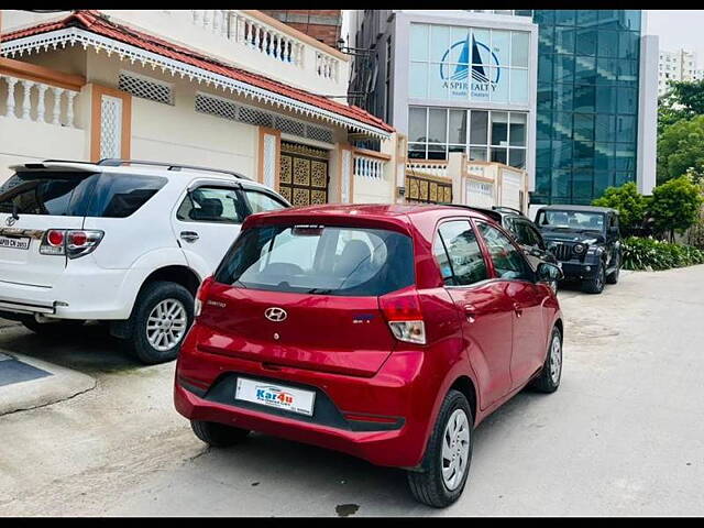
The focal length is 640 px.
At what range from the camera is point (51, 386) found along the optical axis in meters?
5.04

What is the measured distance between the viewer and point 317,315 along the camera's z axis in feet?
11.0

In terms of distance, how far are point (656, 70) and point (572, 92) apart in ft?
15.2

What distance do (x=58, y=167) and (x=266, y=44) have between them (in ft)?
25.2

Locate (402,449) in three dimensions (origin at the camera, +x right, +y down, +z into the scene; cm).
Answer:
(25, 91, 315)

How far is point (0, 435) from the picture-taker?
420 centimetres

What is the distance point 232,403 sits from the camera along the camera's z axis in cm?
353

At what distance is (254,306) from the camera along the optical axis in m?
3.52

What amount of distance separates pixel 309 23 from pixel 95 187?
1480cm

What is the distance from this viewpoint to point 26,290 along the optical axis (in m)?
5.18

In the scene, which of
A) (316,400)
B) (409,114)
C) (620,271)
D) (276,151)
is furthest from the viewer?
(409,114)

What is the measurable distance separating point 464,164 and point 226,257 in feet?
51.5

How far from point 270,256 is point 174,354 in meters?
2.67

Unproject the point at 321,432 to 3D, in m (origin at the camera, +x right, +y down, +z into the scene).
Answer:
(-0.15, 0.85, 3.25)

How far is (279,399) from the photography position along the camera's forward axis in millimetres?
3389

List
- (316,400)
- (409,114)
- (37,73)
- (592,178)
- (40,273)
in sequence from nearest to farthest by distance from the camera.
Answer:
(316,400) < (40,273) < (37,73) < (409,114) < (592,178)

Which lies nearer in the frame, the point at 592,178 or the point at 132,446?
the point at 132,446

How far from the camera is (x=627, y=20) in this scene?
31.4 meters

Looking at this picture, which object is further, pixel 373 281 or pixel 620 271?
pixel 620 271

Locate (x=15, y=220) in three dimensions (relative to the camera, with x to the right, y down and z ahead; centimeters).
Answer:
(-281, -36, 537)

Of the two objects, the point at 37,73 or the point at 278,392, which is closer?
the point at 278,392

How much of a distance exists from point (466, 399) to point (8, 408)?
3245 mm

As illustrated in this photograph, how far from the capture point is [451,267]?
3807mm
